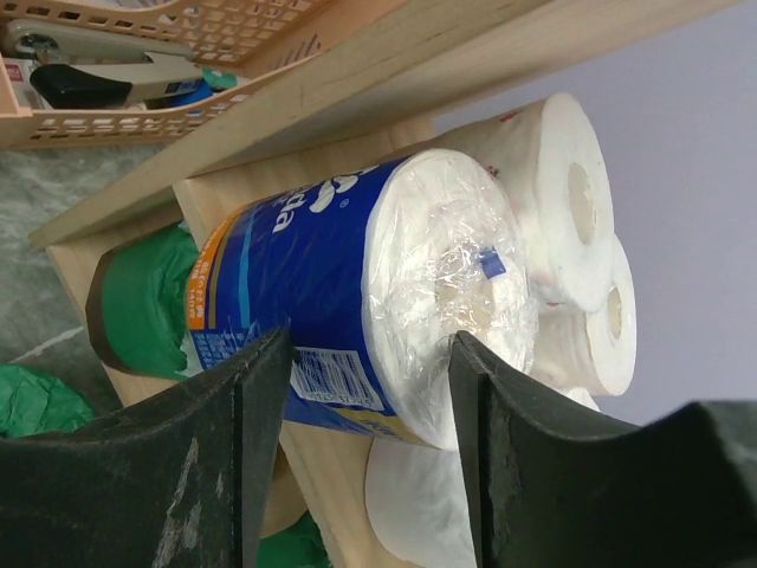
Q: If the green roll at x=142, y=308 and the white roll at x=414, y=509 exchange spots in this image, where does the green roll at x=142, y=308 sit relative to the white roll at x=414, y=509, left or right?
A: right
Q: If the green roll at x=142, y=308 slid sideways at a constant speed, which way, right or left, would get it out of the photo sooner?
A: left
Q: Measuring distance in pixels from the image's bottom edge, which of the green roll at x=142, y=308 or the white roll at x=414, y=509 is closer?
A: the white roll
